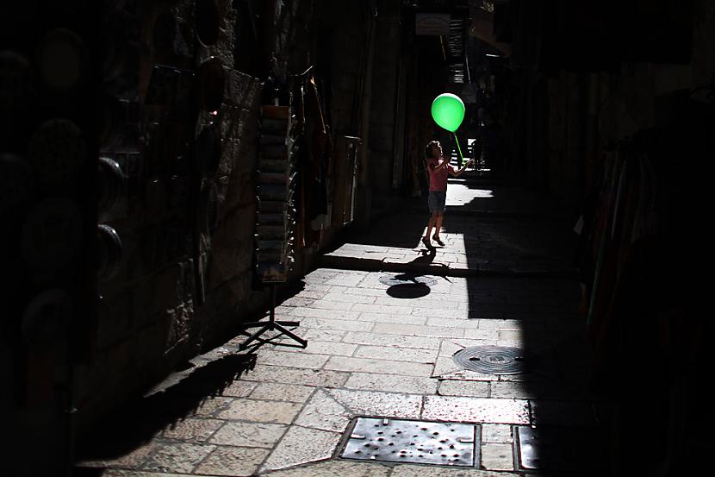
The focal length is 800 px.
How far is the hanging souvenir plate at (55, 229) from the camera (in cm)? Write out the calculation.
Edges: (50, 198), (50, 269)
Actual size ≈ 22.8 cm
Size in the image = 269 − 198 = 71 px
Depth = focal length × actual size / size in the image = 800 × 22.8 / 71 = 256.9 cm
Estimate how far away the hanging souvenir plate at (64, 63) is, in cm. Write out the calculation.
Edges: (61, 28), (61, 91)
Actual size ≈ 20.0 cm
Size in the image = 91 − 28 = 63 px
Depth = focal length × actual size / size in the image = 800 × 20.0 / 63 = 254.0 cm
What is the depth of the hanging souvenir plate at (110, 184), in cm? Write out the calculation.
Edges: (104, 156), (105, 212)
Actual size ≈ 24.8 cm
Size in the image = √((105 − 104)² + (212 − 156)²) = 56 px
Depth = focal length × actual size / size in the image = 800 × 24.8 / 56 = 354.3 cm
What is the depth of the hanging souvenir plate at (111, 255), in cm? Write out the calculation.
Edges: (105, 224), (106, 280)
Actual size ≈ 24.8 cm
Size in the image = √((106 − 105)² + (280 − 224)²) = 56 px
Depth = focal length × actual size / size in the image = 800 × 24.8 / 56 = 354.3 cm
